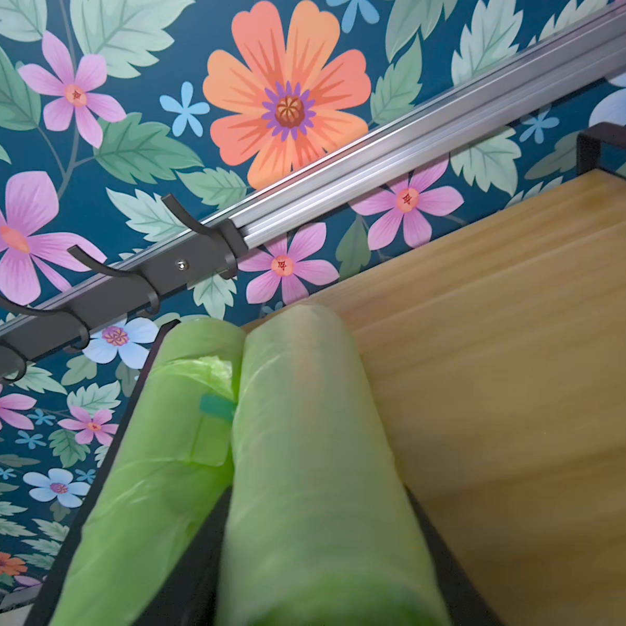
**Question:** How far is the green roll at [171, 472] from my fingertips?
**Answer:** 5 centimeters.

